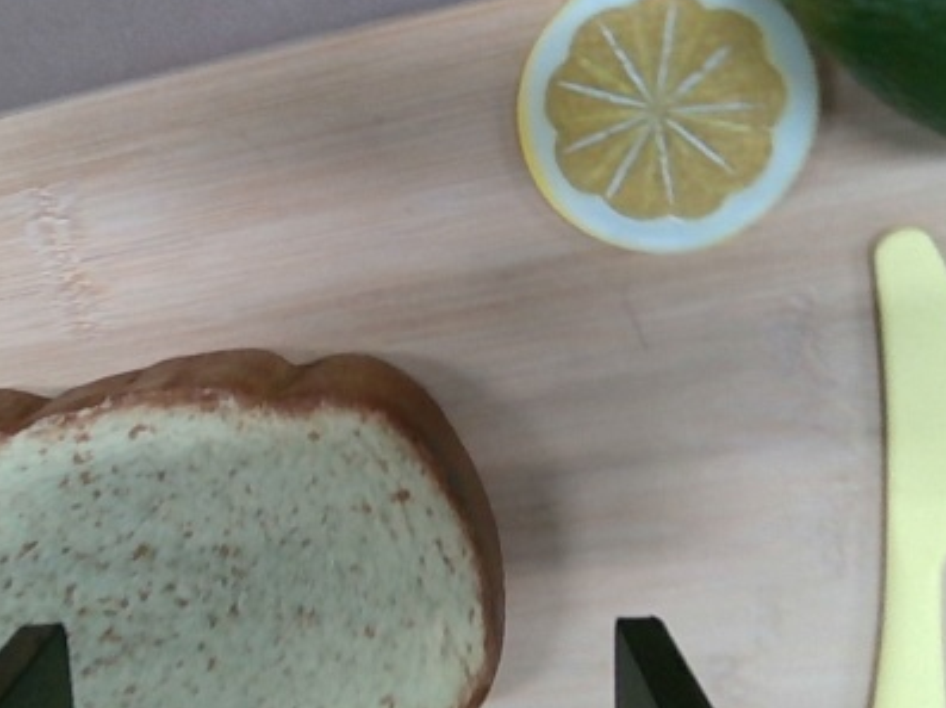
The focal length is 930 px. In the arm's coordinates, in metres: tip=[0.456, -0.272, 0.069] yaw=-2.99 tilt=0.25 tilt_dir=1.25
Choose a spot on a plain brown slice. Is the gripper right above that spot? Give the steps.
Plain brown slice: at (187, 592)
Going straight down, the gripper lands at: (377, 497)
Error right in the picture ≈ -0.047 m
Error up in the picture ≈ -0.030 m
Picture right, in the arm's axes = (cos(yaw), sin(yaw)) = (cos(-2.99), sin(-2.99)) = (-0.989, -0.151)
Picture up, in the arm's axes = (-sin(yaw), cos(yaw)) = (0.151, -0.989)
Move = error right × picture right + error up × picture up = -0.047 × (-0.989, -0.151) + (-0.030) × (0.151, -0.989) = (0.042, 0.037) m
Goal = tip + move = (0.456, -0.272) + (0.042, 0.037) = (0.498, -0.235) m
Distance to move = √(0.042² + 0.037²) = 0.056 m
Lined up (within 0.02 m)? 0.056 ≥ 0.02, so no
